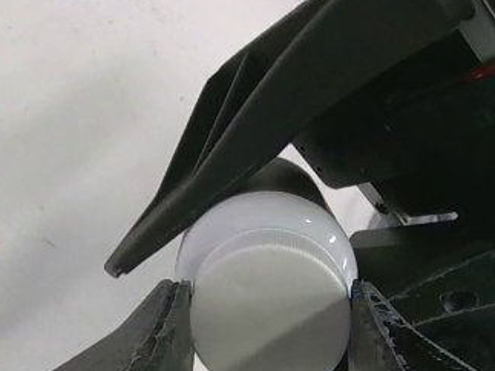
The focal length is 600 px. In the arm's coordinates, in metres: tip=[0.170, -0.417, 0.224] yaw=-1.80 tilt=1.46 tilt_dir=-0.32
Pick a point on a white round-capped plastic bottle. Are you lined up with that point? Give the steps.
White round-capped plastic bottle: at (268, 261)
Spot straight below the gripper: (275, 293)
Gap right in the picture ≈ -0.012 m
Gap up in the picture ≈ 0.001 m
Picture right, in the arm's axes = (cos(yaw), sin(yaw)) = (cos(-1.80), sin(-1.80)) = (-0.227, -0.974)
Picture up, in the arm's axes = (-sin(yaw), cos(yaw)) = (0.974, -0.227)
Move = gap right × picture right + gap up × picture up = -0.012 × (-0.227, -0.974) + 0.001 × (0.974, -0.227) = (0.004, 0.011) m
New position = tip + move = (0.170, -0.417) + (0.004, 0.011) = (0.174, -0.406) m
Distance to move = √(0.004² + 0.011²) = 0.012 m
Lined up (within 0.02 m)? 0.012 < 0.02, so yes
